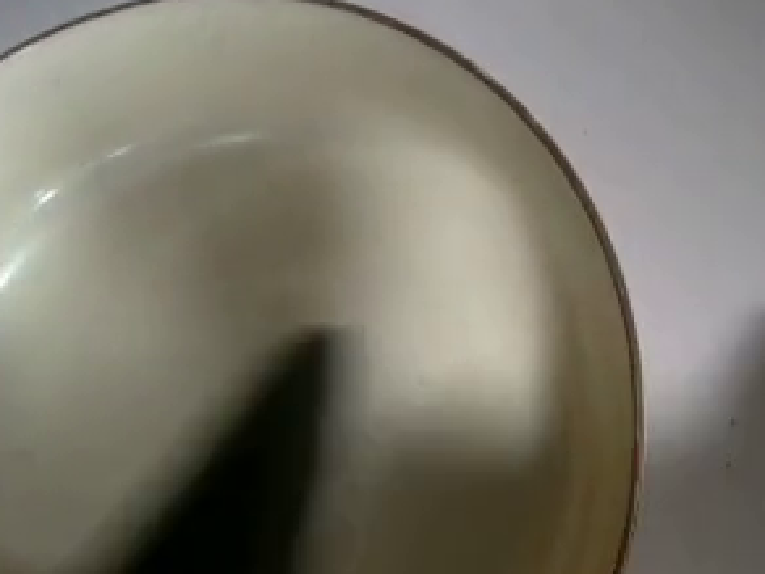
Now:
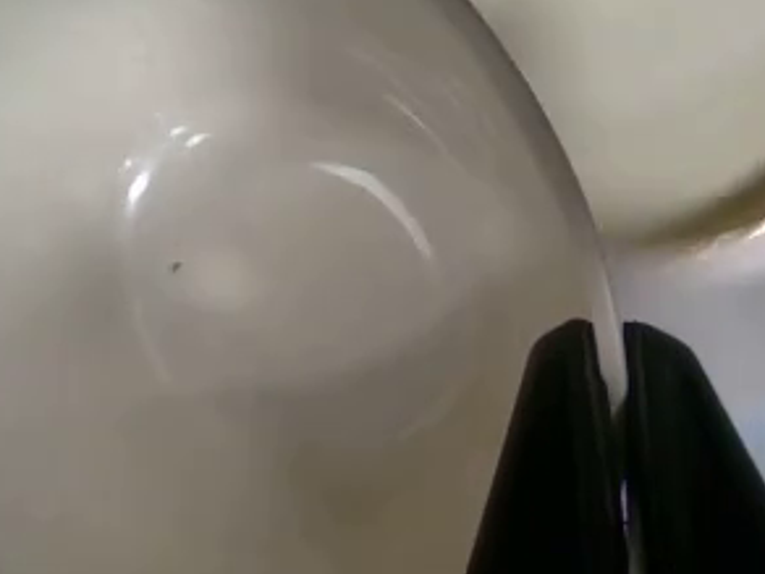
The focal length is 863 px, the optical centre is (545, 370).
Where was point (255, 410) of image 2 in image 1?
out of view
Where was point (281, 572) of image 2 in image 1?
out of view
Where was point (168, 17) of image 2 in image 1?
out of view
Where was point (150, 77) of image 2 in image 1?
out of view
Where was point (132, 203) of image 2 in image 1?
out of view
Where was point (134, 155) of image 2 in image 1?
out of view
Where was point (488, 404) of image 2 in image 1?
out of view
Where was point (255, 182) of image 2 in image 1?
out of view
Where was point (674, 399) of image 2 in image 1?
on the gripper
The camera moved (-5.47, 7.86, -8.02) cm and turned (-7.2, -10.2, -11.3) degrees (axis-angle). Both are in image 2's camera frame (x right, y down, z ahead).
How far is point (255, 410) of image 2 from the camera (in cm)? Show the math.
Match in image 1: out of view, so can't triangulate
Depth by eye ≈ 17.4 cm
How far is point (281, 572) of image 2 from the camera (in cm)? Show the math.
Match in image 1: out of view, so can't triangulate
Depth by eye ≈ 16.8 cm
